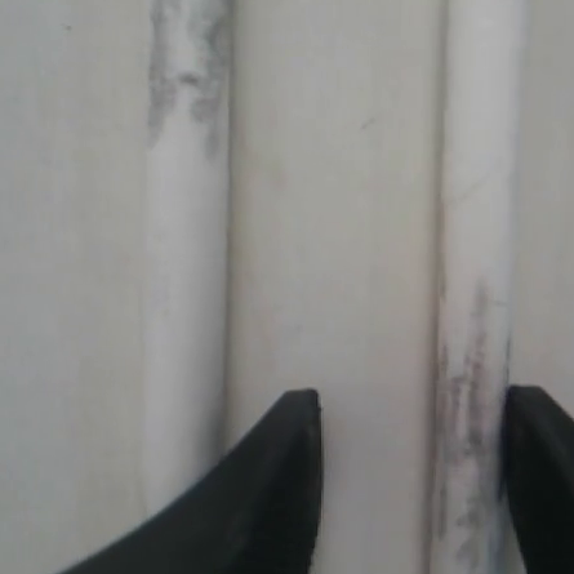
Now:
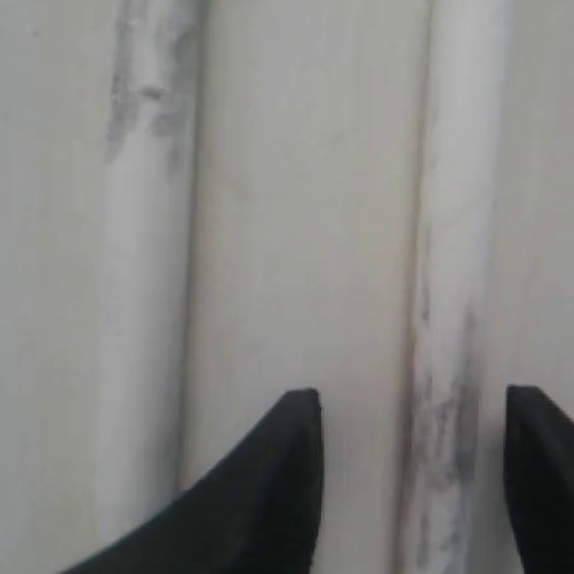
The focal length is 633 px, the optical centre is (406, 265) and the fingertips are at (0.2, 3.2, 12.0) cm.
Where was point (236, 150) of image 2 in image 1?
[269, 134]
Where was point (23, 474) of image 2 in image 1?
[74, 456]
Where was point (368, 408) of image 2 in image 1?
[397, 386]
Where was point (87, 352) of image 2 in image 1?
[133, 336]
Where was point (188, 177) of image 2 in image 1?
[225, 161]
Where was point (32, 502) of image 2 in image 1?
[83, 484]
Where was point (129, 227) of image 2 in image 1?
[170, 210]
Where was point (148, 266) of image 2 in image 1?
[190, 248]
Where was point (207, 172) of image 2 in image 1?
[241, 156]
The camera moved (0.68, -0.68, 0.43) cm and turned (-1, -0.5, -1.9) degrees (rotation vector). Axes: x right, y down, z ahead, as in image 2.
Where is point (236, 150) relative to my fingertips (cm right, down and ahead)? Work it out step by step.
In image 1: (269, 134)
Lens distortion: small
Without the rotation = (269, 134) rotated by (1, 0.5, 1.9) degrees = (279, 118)
Parallax in x = 279 - 236 = 43 px
Pixels from centre = 279 - 406 = -127 px
Depth = (focal length * move right - pixels from centre * move ahead) / parallax = (633 * 0.68 - (-127) * 0.43) / 43 = (430.44 - (-54.61)) / 43 = 485.05 / 43 = 11.3 cm
Right of the camera = (x - centre x) * depth / focal length = (236 - 406) * 11.3 / 633 = -3.0 cm
Down from the camera = (y - centre y) * depth / focal length = (150 - 265) * 11.3 / 633 = -2.1 cm
From the fingertips = (right, down, depth) - fingertips = (-3.0, -2.1, 11.3) - (0.2, 3.2, 12.0) = (-3.2, -5.3, -0.7) cm
If I closed now, would that point be between the fingertips? no
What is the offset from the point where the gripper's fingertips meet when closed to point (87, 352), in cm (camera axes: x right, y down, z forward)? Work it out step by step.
In image 1: (133, 336)
Lens distortion: small
Without the rotation = (133, 336) rotated by (1, 0.5, 1.9) degrees = (138, 316)
Parallax in x = 138 - 87 = 51 px
Pixels from centre = 138 - 406 = -268 px
Depth = (focal length * move right - pixels from centre * move ahead) / parallax = (633 * 0.68 - (-268) * 0.43) / 51 = (430.44 - (-115.24)) / 51 = 545.68 / 51 = 10.7 cm
Right of the camera = (x - centre x) * depth / focal length = (87 - 406) * 10.7 / 633 = -5.4 cm
Down from the camera = (y - centre y) * depth / focal length = (352 - 265) * 10.7 / 633 = 1.5 cm
From the fingertips = (right, down, depth) - fingertips = (-5.4, 1.5, 10.7) - (0.2, 3.2, 12.0) = (-5.6, -1.7, -1.3) cm
If I closed now, would that point be between the fingertips? no
